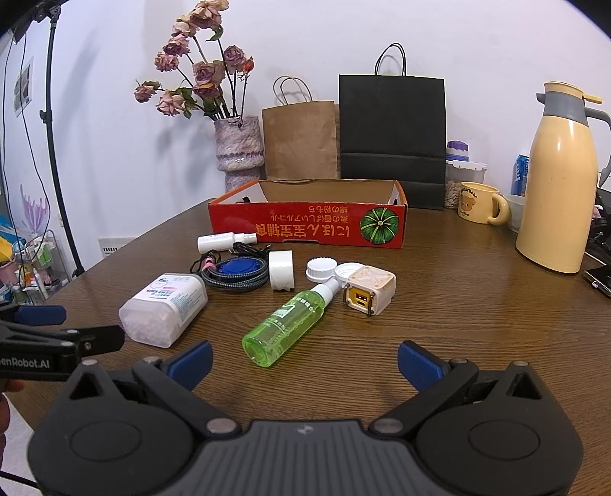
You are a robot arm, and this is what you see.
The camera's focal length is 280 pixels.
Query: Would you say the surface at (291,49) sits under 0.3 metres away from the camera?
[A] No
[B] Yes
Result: [A] No
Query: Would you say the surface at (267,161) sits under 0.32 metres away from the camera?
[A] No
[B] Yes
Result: [A] No
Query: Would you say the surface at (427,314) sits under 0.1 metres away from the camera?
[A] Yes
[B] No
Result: [B] No
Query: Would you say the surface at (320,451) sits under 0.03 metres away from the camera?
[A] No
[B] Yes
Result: [A] No
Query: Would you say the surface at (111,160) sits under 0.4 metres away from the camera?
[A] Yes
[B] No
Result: [B] No
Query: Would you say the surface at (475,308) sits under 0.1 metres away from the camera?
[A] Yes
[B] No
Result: [B] No
